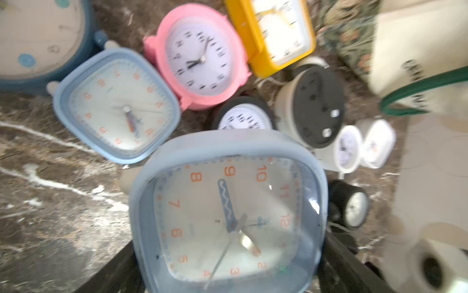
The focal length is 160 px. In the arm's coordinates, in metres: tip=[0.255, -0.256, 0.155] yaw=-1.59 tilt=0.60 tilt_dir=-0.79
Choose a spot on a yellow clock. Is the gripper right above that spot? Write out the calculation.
Yellow clock: at (276, 35)
Spot straight below the gripper: (186, 179)
Gap right in the image ≈ 0.128 m
Gap up in the image ≈ 0.194 m
Image right, in the arm's axes = (cos(yaw), sin(yaw)) = (cos(-1.59), sin(-1.59)) = (-0.019, -1.000)
Image up, in the arm's axes = (-sin(yaw), cos(yaw)) = (1.000, -0.019)
Move = gap right · image right + gap up · image up = 0.128 · (-0.019, -1.000) + 0.194 · (1.000, -0.019) = (0.192, -0.132) m
Target = tip + move = (0.255, -0.256) + (0.192, -0.132) = (0.447, -0.388) m
Distance to move = √(0.192² + (-0.132)²) = 0.233 m
Lined up (within 0.02 m)? 0.233 ≥ 0.02, so no
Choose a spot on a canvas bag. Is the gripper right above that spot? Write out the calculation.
Canvas bag: at (425, 33)
Spot straight below the gripper: (186, 179)
Gap right in the image ≈ 0.314 m
Gap up in the image ≈ 0.190 m
Image right, in the arm's axes = (cos(yaw), sin(yaw)) = (cos(-1.59), sin(-1.59)) = (-0.019, -1.000)
Image up, in the arm's axes = (-sin(yaw), cos(yaw)) = (1.000, -0.019)
Move = gap right · image right + gap up · image up = 0.314 · (-0.019, -1.000) + 0.190 · (1.000, -0.019) = (0.184, -0.318) m
Target = tip + move = (0.255, -0.256) + (0.184, -0.318) = (0.439, -0.574) m
Distance to move = √(0.184² + (-0.318)²) = 0.367 m
Lined up (within 0.02 m)? 0.367 ≥ 0.02, so no
